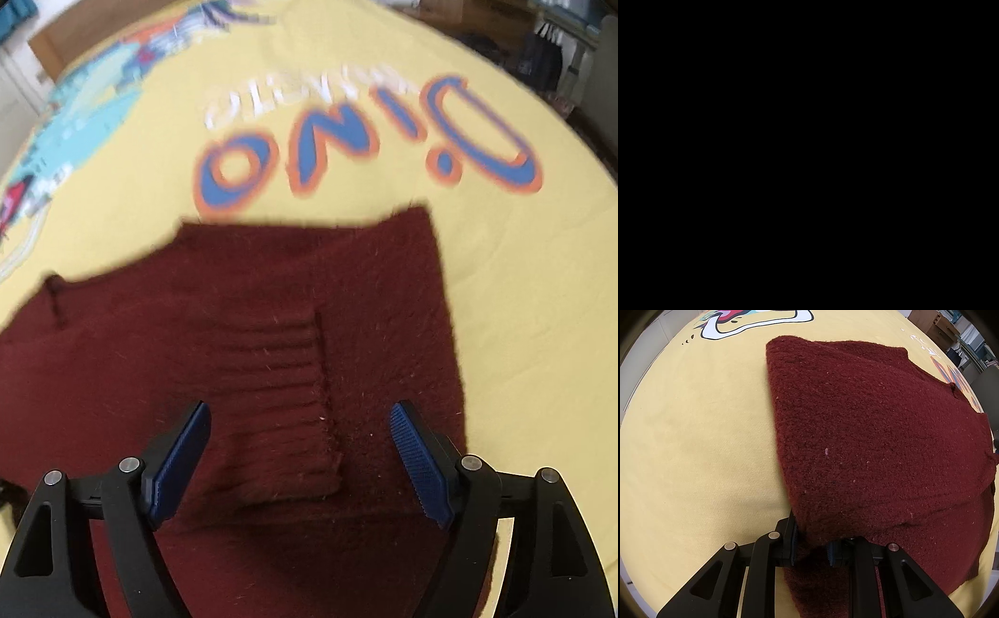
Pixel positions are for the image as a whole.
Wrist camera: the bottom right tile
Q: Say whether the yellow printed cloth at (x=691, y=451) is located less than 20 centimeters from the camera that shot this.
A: Yes
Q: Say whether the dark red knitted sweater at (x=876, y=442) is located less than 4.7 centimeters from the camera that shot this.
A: No
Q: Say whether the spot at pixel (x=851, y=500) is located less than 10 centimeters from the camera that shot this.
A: Yes
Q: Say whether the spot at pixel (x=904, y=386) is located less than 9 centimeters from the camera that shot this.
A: No
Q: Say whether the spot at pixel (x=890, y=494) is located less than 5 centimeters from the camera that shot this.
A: No
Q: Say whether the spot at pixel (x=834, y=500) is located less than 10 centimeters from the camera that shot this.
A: Yes
